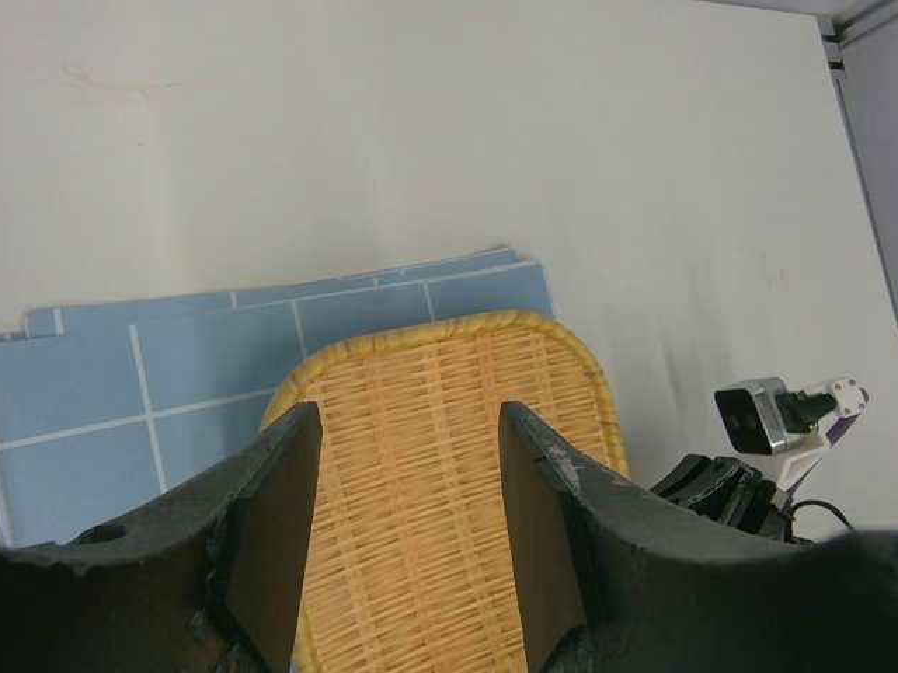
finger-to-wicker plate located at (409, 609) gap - 218 mm
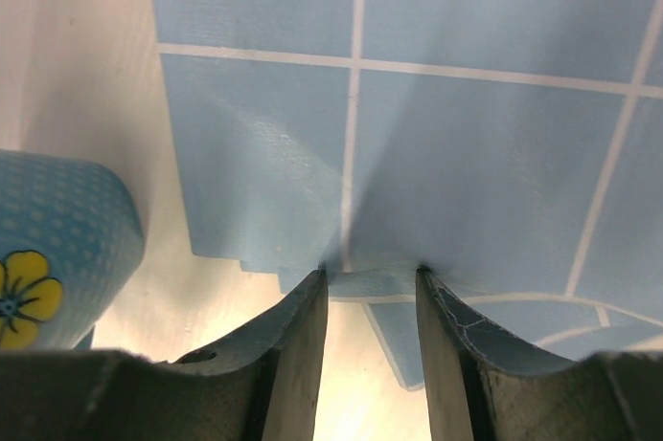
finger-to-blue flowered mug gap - 94 mm
